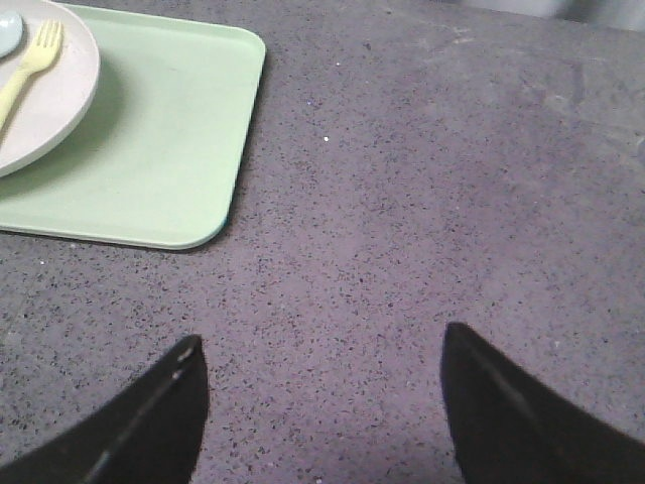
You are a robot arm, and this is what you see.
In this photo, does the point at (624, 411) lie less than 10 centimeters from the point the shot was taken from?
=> No
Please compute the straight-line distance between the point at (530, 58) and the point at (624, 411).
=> 37.4 centimeters
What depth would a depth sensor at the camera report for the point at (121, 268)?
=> 33.8 centimeters
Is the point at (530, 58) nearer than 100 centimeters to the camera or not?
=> Yes
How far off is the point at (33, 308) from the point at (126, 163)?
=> 13.0 centimeters
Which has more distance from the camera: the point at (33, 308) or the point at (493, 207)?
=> The point at (493, 207)
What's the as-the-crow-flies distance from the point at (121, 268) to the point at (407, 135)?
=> 26.4 centimeters
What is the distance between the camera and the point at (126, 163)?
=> 39.2 centimeters
